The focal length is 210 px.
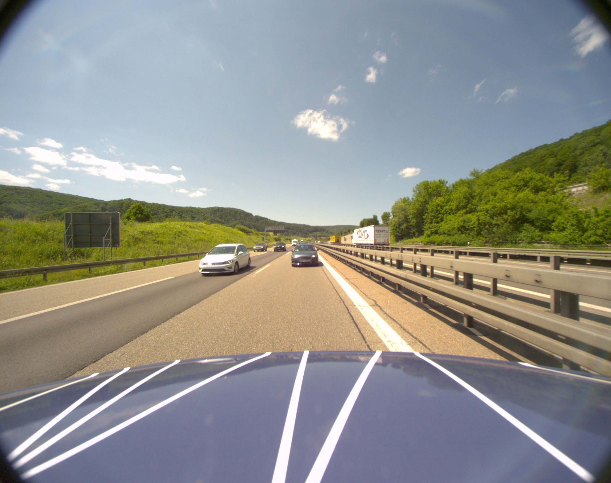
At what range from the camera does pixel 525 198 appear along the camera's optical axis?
23.6m

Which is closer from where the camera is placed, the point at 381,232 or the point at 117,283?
the point at 117,283

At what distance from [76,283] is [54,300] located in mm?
4334

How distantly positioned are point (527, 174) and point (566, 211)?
800cm

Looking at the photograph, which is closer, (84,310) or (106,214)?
(84,310)

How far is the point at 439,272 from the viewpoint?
3.87 metres

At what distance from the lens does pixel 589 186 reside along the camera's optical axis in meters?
25.8

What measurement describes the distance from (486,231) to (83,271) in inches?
1474

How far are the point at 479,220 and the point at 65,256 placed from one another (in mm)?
41014

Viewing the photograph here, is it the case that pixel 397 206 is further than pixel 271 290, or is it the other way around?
pixel 397 206

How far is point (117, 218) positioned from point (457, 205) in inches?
1729

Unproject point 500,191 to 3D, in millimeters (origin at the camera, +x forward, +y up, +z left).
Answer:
(25963, 6280, -23402)

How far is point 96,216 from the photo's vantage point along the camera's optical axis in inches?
578

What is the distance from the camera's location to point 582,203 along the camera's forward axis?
25805mm

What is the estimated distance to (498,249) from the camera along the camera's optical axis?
71.3ft

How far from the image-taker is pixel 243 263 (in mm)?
12265

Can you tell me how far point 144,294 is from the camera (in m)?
7.49

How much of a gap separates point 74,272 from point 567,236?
3608cm

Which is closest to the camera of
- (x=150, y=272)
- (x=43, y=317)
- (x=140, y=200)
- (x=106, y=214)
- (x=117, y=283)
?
(x=43, y=317)

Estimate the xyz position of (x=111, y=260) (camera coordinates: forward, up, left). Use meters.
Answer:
(16.01, -1.28, 14.55)

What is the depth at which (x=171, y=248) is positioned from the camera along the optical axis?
80.8 feet

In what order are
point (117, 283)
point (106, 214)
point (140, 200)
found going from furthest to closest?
point (140, 200), point (106, 214), point (117, 283)

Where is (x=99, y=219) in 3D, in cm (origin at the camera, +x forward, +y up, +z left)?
(1470, 169, 1422)
